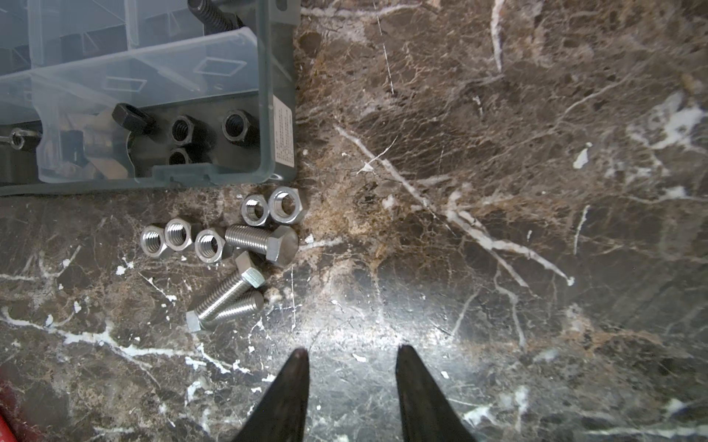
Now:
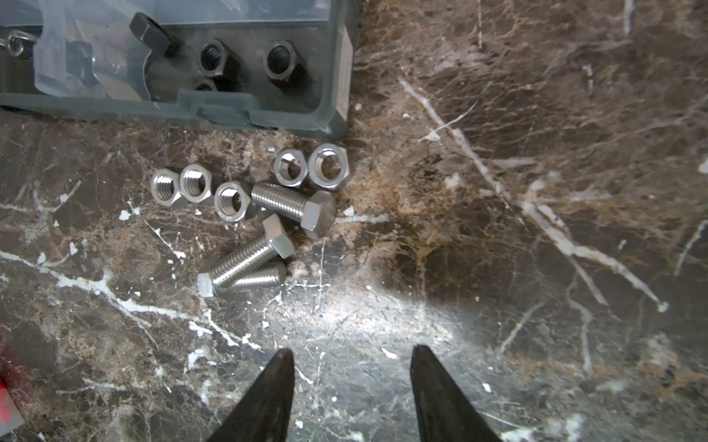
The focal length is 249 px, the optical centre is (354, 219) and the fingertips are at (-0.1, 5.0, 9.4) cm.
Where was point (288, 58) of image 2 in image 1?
[241, 123]
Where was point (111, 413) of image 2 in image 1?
out of view
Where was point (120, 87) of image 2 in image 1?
[108, 164]
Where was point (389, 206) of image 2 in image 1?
[341, 229]
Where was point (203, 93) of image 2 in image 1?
[172, 166]
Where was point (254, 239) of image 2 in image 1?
[230, 275]
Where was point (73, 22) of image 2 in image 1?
[65, 116]
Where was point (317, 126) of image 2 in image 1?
[265, 177]
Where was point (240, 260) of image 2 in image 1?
[219, 295]
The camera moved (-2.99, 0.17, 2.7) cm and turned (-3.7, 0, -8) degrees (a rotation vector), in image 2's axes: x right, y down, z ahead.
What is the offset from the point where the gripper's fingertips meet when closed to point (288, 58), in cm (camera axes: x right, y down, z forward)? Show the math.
Same point in image 1: (241, 123)
Lens distortion: small
Corrected for the turn = (241, 123) rotated by (3.7, 0, 8) degrees = (254, 89)
Parallax in x = 254 − 288 = -34 px
Pixels from centre = 254 − 354 = -100 px
Depth = (focal length × move right − pixels from centre × move ahead) ÷ parallax = (249 × (-2.99) − (-100) × 2.7) ÷ (-34) = (-744.51 − (-270)) ÷ (-34) = -474.51 ÷ (-34) = 14.0 cm
Right of the camera ≈ -3.7 cm
Down from the camera ≈ -8.5 cm
From the fingertips = (right, down, depth) − fingertips = (-3.7, -8.5, 14.0) − (-0.1, 5.0, 9.4) = (-3.6, -13.5, 4.6) cm
Between the fingers? no
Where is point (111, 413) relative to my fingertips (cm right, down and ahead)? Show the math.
Same point in image 1: out of view, so can't triangulate
Depth by eye ≈ 21.0 cm
Right of the camera ≈ -20.6 cm
Down from the camera ≈ 15.4 cm
From the fingertips = (right, down, depth) − fingertips = (-20.6, 15.4, 21.0) − (-0.1, 5.0, 9.4) = (-20.5, 10.4, 11.6) cm
Between the fingers? no
